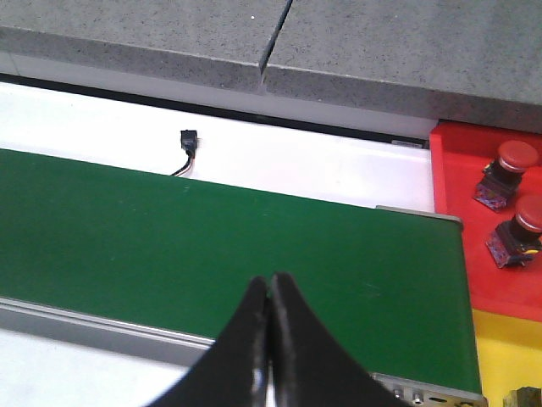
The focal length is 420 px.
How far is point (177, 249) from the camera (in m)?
0.351
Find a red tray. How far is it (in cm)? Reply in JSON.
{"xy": [463, 148], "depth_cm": 51.9}
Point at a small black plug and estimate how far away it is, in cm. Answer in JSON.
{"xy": [189, 136], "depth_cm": 52.4}
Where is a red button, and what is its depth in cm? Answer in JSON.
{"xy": [529, 203], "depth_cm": 38.1}
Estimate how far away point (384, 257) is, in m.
0.351
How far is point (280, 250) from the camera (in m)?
0.353
